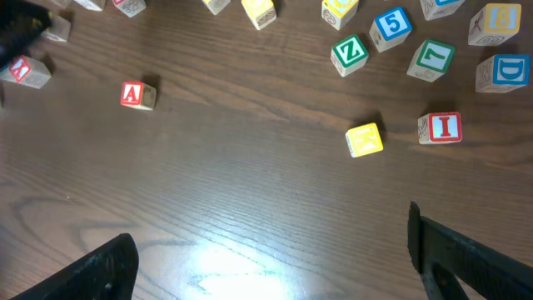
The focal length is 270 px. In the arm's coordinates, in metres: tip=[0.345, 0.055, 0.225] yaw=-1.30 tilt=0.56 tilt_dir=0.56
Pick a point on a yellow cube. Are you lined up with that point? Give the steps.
Yellow cube: at (364, 139)
Where the gripper would land: (299, 198)
Gap right in the image: about 0.070 m
Gap up in the image: about 0.066 m
Image right, in the arm's axes = (cos(yaw), sin(yaw)) = (cos(-1.30), sin(-1.30)) = (0.267, -0.964)
Image up, in the arm's axes = (-sin(yaw), cos(yaw)) = (0.964, 0.267)
Move = gap right * image right + gap up * image up = 0.070 * (0.267, -0.964) + 0.066 * (0.964, 0.267) = (0.082, -0.050) m
Goal = tip + move = (0.345, 0.055) + (0.082, -0.050) = (0.427, 0.005) m
Length of the move = sqrt(0.082^2 + (-0.050)^2) = 0.096 m
Lined up (within 0.02 m)? 0.096 >= 0.02, so no
